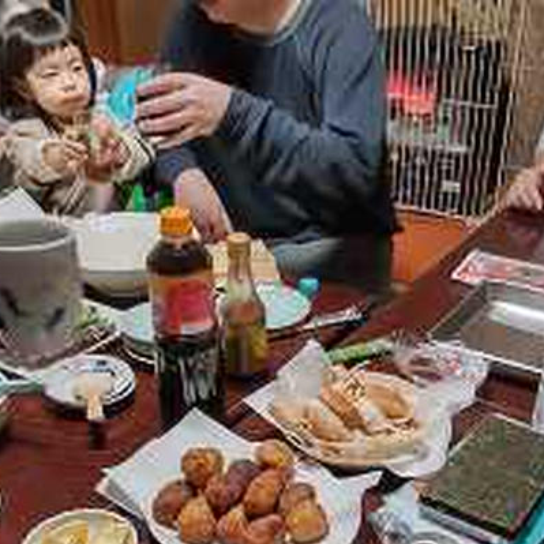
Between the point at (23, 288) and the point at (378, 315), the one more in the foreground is the point at (23, 288).
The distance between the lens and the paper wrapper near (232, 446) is 4 feet.
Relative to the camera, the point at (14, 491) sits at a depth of 4 feet.
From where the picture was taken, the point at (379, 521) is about 4 feet away.
